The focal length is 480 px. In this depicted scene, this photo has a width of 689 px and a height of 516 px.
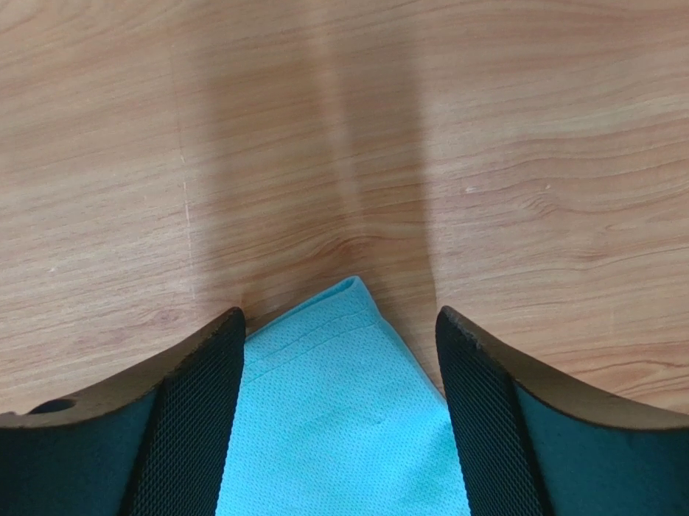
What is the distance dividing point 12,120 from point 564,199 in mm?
158

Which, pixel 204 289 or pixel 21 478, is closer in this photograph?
pixel 21 478

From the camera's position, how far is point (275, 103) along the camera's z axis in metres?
0.13

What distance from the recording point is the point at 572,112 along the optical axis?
0.14 metres

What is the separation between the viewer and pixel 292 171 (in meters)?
0.14

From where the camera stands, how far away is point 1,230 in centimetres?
13.7

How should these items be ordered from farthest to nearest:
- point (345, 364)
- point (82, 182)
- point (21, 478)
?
point (345, 364)
point (82, 182)
point (21, 478)

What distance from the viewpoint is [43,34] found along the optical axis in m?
0.12

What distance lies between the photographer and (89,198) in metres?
0.14

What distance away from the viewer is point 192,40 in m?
0.12

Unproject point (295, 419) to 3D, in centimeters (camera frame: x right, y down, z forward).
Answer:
(-1.7, 5.4, 16.1)

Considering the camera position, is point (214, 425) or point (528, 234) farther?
point (528, 234)

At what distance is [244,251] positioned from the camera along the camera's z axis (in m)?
0.14

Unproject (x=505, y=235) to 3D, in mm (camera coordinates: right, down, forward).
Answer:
(50, -7, 148)

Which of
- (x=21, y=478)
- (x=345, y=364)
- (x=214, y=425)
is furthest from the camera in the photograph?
(x=345, y=364)

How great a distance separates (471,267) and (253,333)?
0.239 ft

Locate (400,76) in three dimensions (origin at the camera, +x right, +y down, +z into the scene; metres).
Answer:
(0.015, -0.049, 0.128)

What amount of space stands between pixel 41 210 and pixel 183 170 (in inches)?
1.70

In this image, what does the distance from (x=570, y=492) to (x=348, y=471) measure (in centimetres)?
12.3

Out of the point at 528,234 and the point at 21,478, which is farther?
the point at 528,234

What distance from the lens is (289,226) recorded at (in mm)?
142

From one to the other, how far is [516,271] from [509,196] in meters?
0.03
